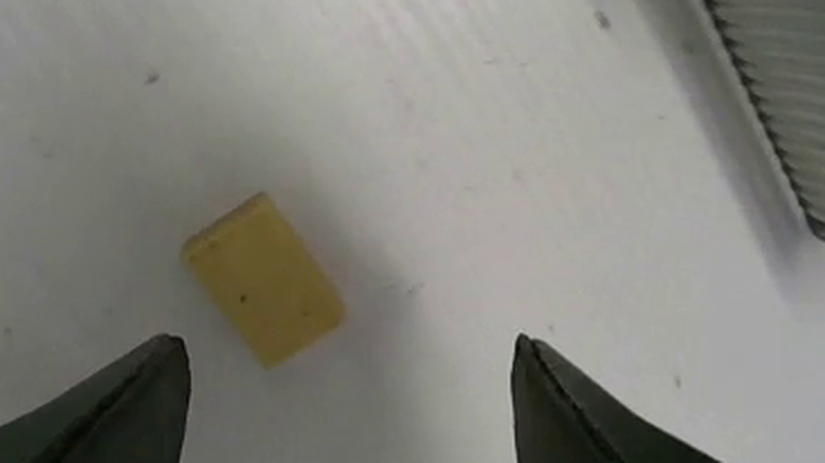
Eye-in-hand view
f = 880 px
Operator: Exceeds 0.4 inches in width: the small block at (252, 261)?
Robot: yep
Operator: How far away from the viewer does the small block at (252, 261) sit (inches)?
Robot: 7.5 inches
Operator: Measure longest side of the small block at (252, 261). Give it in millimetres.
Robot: 34 millimetres
